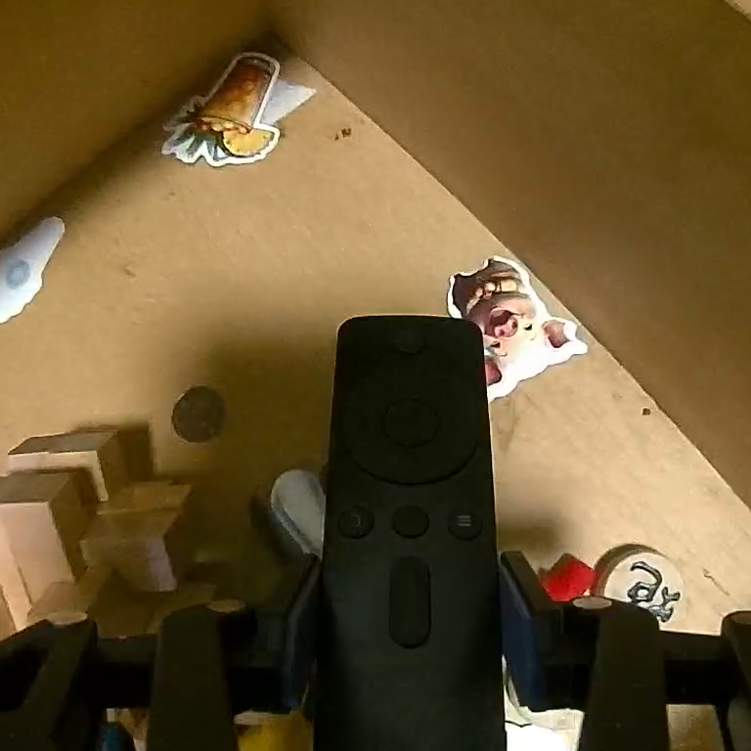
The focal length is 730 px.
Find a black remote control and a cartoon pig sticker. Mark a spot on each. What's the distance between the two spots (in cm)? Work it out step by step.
Black remote control: at (411, 497), depth ≈ 13.7 cm
Cartoon pig sticker: at (513, 321), depth ≈ 22.8 cm
Offset across the image ≈ 5.4 cm
Depth offset = 22.8 - 13.7 = 9.1 cm
Total distance = √(offset across the image² + depth offset²) = √(5.4² + 9.1²) = 10.6 cm
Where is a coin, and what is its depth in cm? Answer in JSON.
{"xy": [198, 414], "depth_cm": 22.6}
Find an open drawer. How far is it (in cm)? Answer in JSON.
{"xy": [709, 154], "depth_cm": 11.9}
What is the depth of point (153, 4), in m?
0.21
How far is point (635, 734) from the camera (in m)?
0.07
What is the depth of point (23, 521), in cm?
17.5
